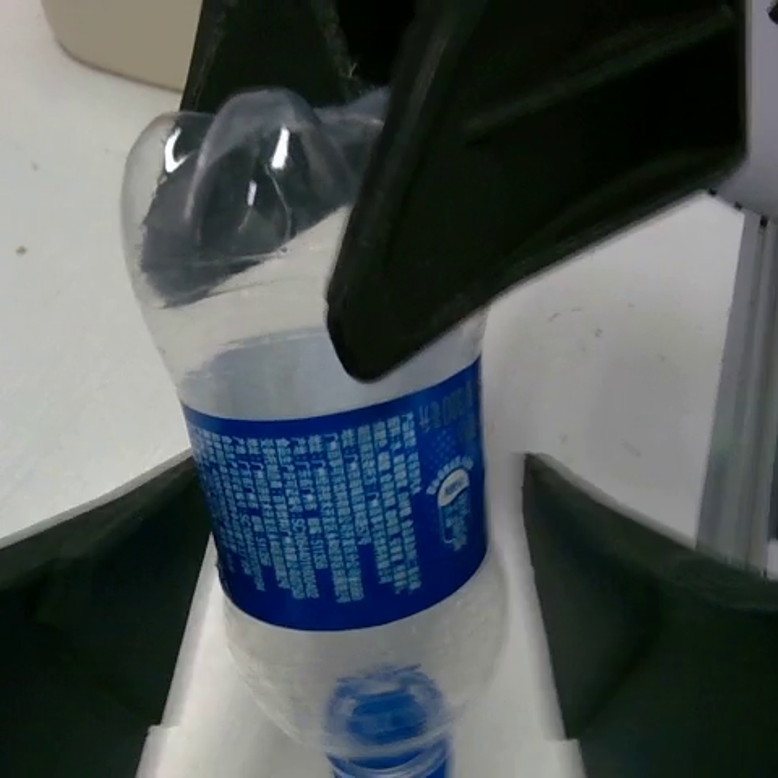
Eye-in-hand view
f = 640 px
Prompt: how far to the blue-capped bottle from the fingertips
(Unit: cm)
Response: 3.7 cm.

